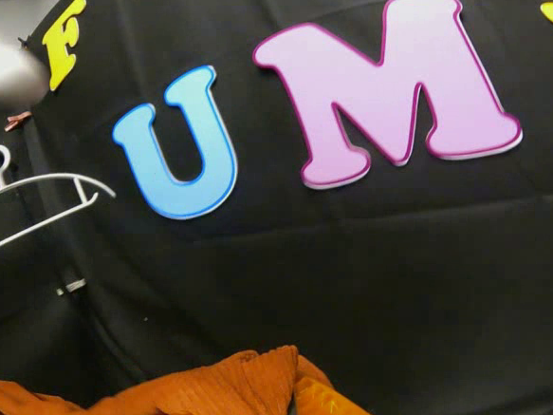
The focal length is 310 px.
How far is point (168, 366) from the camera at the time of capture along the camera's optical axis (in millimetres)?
840

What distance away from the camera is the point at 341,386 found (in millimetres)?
536

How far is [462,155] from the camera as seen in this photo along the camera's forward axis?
1.106 ft

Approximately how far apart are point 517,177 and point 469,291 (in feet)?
0.667

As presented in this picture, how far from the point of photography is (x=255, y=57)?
419 millimetres

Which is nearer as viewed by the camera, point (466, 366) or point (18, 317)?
point (466, 366)

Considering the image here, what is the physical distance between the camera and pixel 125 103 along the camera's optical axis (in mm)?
564

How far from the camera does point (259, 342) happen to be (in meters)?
0.601

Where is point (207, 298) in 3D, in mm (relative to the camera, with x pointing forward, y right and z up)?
(631, -154, -228)

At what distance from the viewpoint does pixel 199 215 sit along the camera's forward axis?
567mm

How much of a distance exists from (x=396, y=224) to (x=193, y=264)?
421 mm

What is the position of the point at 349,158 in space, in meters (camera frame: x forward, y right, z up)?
(0.410, 0.102, 0.079)

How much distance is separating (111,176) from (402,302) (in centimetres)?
68.9

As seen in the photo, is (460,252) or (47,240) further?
(47,240)

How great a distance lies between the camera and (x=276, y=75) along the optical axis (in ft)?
1.373

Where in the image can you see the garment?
(233,402)

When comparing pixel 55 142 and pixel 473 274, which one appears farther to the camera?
pixel 55 142

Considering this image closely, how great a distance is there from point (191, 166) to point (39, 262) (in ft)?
2.319
